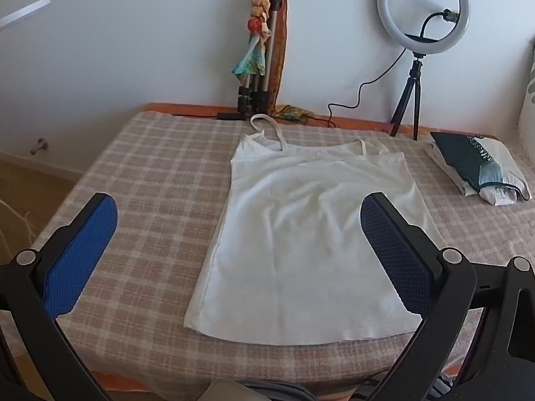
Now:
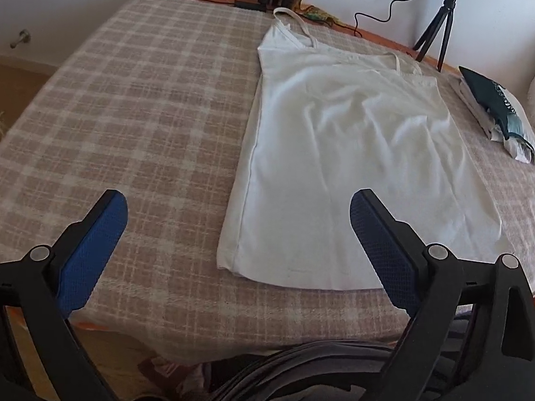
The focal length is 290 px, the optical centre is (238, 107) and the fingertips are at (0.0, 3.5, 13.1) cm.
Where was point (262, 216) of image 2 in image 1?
[220, 294]
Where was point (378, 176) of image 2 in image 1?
[326, 258]
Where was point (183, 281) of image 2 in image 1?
[163, 336]
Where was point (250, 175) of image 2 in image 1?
[212, 267]
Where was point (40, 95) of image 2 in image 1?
[62, 207]
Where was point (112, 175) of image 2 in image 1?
[117, 268]
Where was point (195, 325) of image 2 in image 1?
[170, 364]
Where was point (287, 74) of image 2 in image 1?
[253, 182]
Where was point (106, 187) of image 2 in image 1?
[113, 275]
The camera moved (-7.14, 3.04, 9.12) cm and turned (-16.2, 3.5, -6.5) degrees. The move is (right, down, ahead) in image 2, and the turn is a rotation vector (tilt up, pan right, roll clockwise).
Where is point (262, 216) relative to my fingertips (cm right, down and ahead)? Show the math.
Match in image 1: (220, 294)
Lens distortion: too large to triangulate
Estimated depth ≈ 20.6 cm
Right of the camera ≈ 1.8 cm
Down from the camera ≈ 8.2 cm
Offset = (right, down, depth) - fingertips = (1.8, 8.2, 20.6) - (0.0, 3.5, 13.1) = (1.8, 4.7, 7.5) cm
Would closing now pinch that exact spot? no
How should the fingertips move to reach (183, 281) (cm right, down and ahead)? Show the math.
Match in image 1: (163, 336)
Lens distortion: too large to triangulate
Estimated depth ≈ 16.2 cm
Right of the camera ≈ -3.6 cm
Down from the camera ≈ 11.3 cm
Offset = (right, down, depth) - fingertips = (-3.6, 11.3, 16.2) - (0.0, 3.5, 13.1) = (-3.6, 7.8, 3.1) cm
Would closing now pinch that exact spot? no
